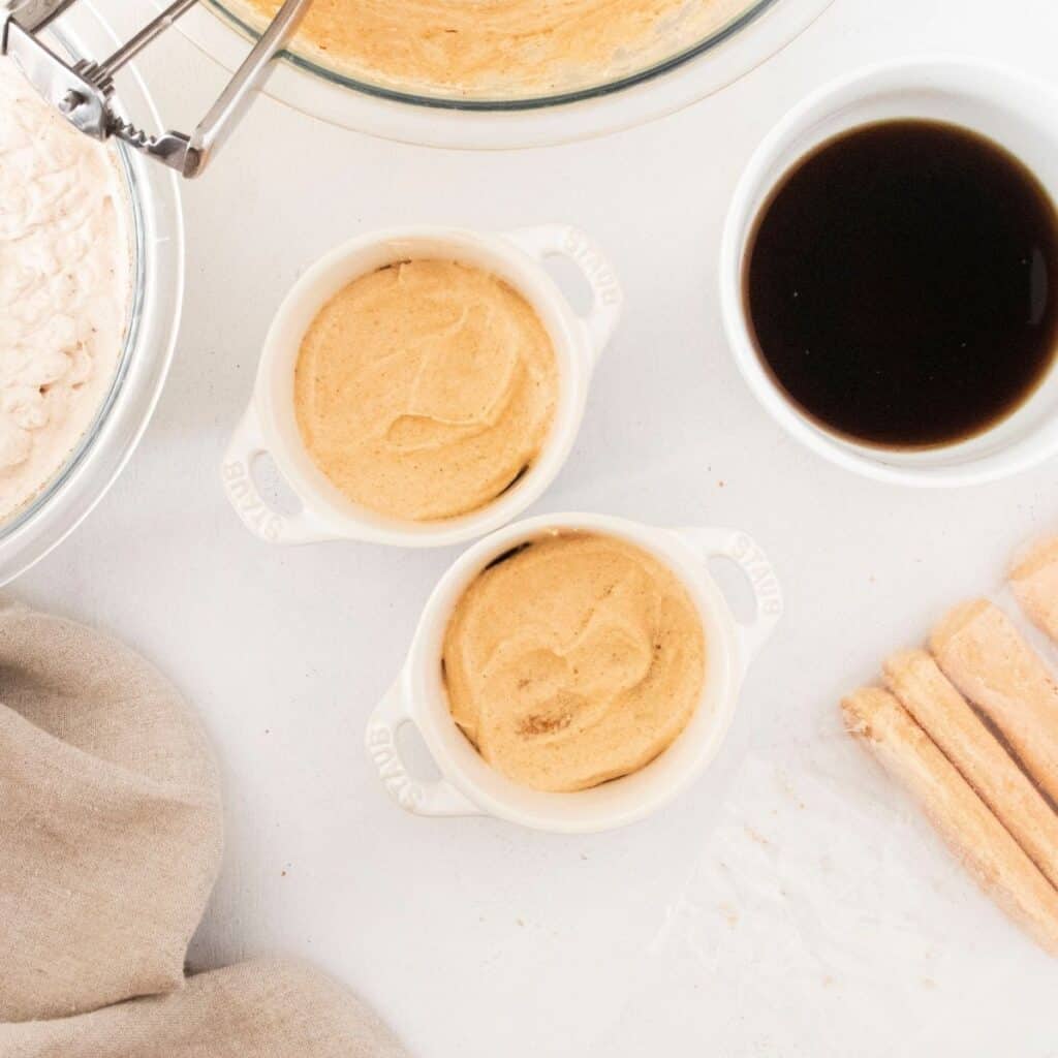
Query: What depth does the camera see the ramekin handle located at 254,497 at?
A) 23.0 inches
B) 3.1 inches
C) 6.0 inches
D) 11.7 inches
Result: A
Query: How long is the bowl handle of ramekin located at 752,574, measured along its longest visible side?
A) 1.5 inches
B) 0.7 inches
C) 1.0 inches
D) 0.5 inches
Result: A
Query: How far off is the ramekin handle located at 254,497 from the bowl handle of ramekin located at 752,574?
A) 6.1 inches
B) 3.2 inches
C) 22.3 inches
D) 11.6 inches
Result: A
Query: Estimate depth: the bowl handle of ramekin located at 752,574.
A) 7.0 inches
B) 12.7 inches
C) 23.1 inches
Result: C
Query: How long is the ramekin handle located at 254,497 physically?
A) 0.9 inches
B) 1.5 inches
Result: B
